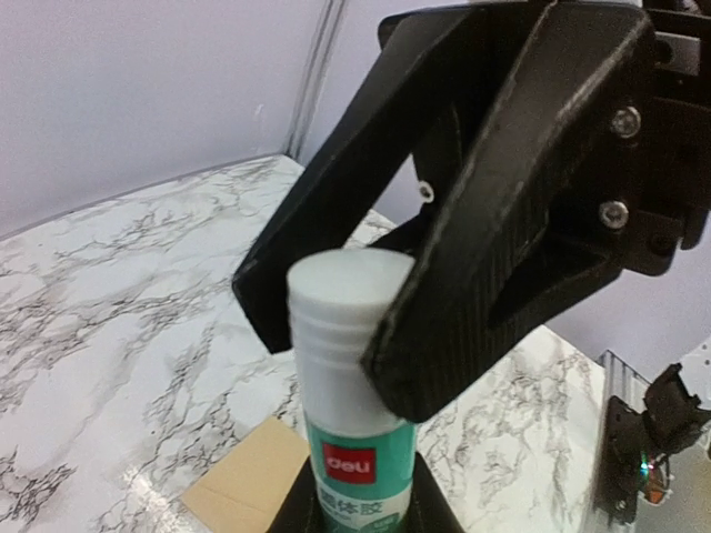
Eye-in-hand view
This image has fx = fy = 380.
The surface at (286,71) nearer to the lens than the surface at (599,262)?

no

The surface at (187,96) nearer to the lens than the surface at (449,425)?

no

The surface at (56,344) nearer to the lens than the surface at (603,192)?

no

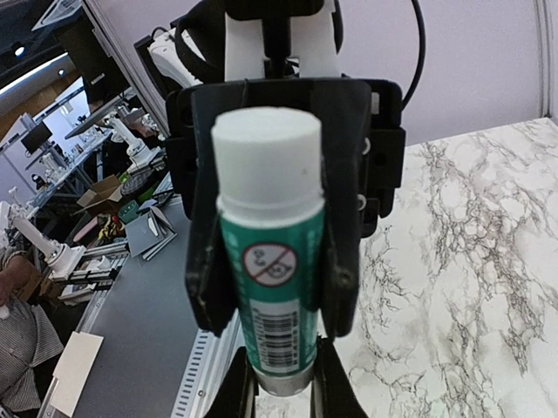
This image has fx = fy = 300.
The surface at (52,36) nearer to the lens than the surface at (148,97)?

no

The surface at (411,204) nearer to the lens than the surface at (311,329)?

no

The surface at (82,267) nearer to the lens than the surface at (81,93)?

yes

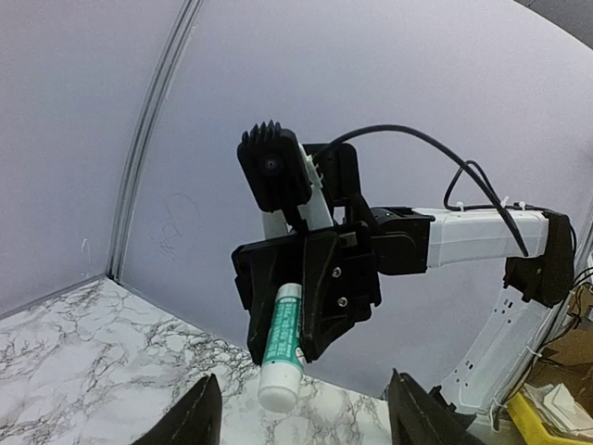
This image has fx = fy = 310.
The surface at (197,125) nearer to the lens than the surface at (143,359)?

no

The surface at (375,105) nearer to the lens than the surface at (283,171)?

no

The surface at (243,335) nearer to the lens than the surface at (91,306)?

no

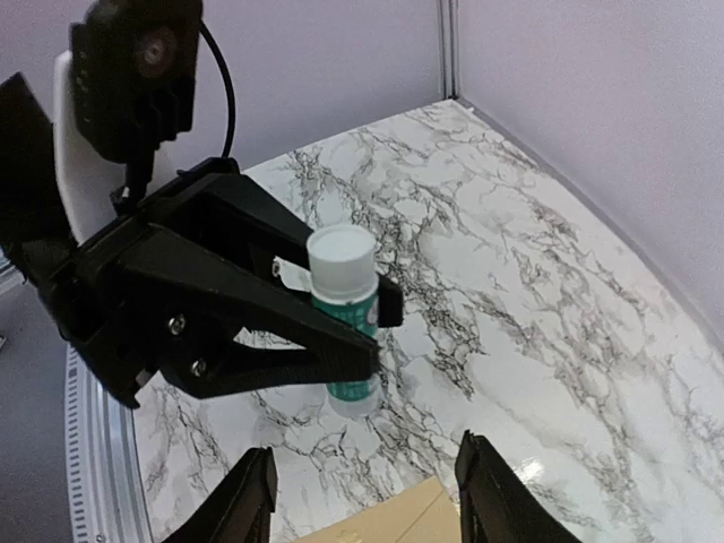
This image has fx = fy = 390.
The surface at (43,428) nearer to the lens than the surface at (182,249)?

no

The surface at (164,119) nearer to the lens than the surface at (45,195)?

yes

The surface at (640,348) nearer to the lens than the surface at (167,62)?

no

